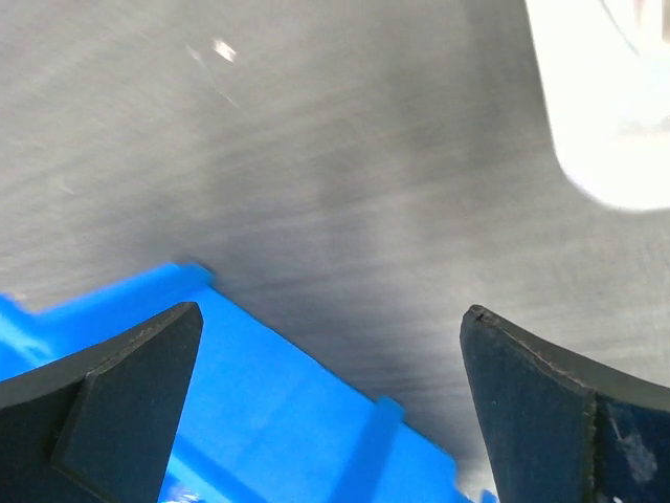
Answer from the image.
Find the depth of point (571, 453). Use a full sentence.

The distance from the camera to point (571, 453) is 79 millimeters.

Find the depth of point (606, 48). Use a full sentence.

The distance from the camera to point (606, 48) is 179 millimeters.

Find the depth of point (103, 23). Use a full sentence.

The distance from the camera to point (103, 23) is 260 millimeters.

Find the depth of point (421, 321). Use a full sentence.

The distance from the camera to point (421, 321) is 238 millimeters.

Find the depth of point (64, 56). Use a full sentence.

The distance from the camera to point (64, 56) is 275 millimeters.

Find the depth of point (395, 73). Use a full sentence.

The distance from the camera to point (395, 73) is 210 millimeters.

